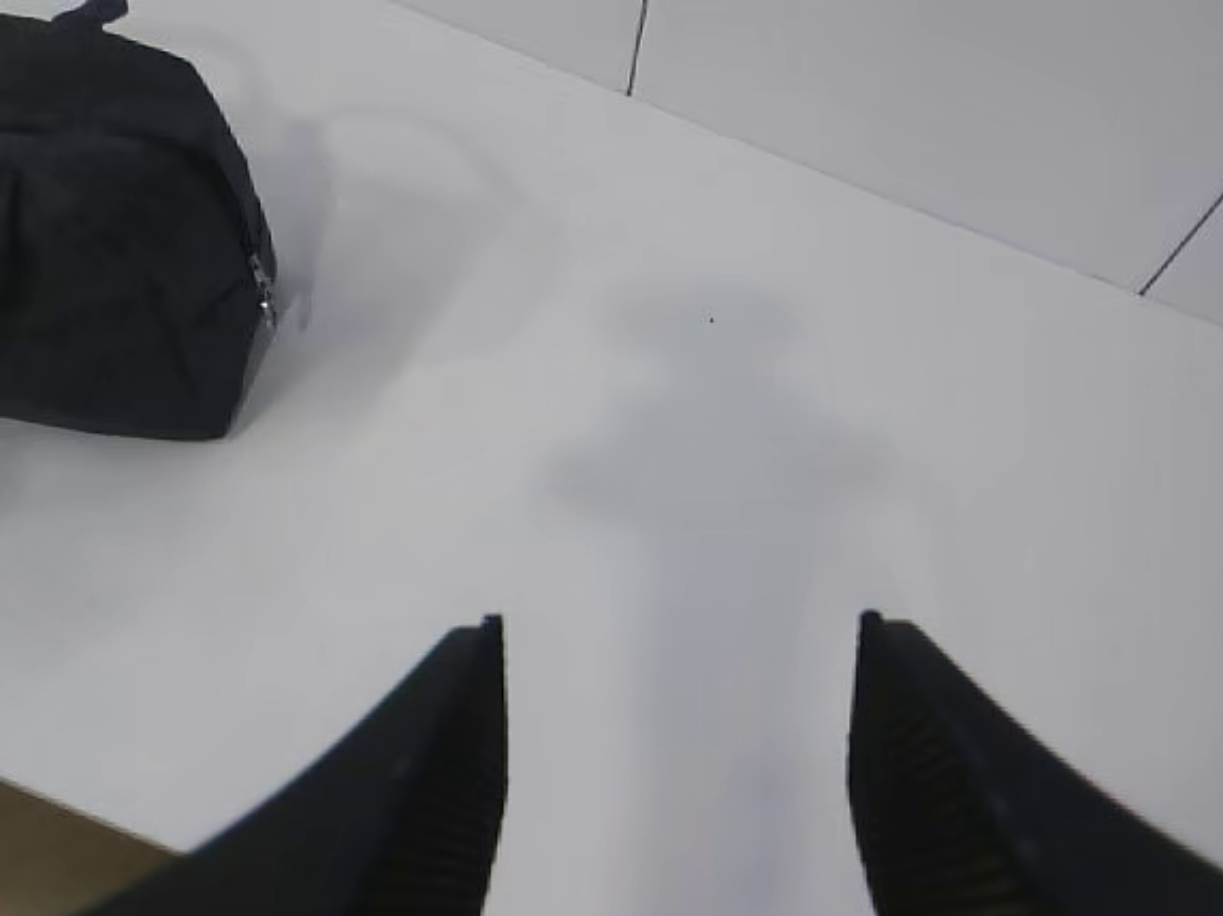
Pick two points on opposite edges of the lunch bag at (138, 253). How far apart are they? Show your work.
Real size ≈ 19.7 cm
Edge pixels: (138, 43), (138, 436)
Size in the image = 436 − 43 = 393 px
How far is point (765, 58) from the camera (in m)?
0.748
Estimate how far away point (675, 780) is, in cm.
52.6
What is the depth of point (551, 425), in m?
0.628
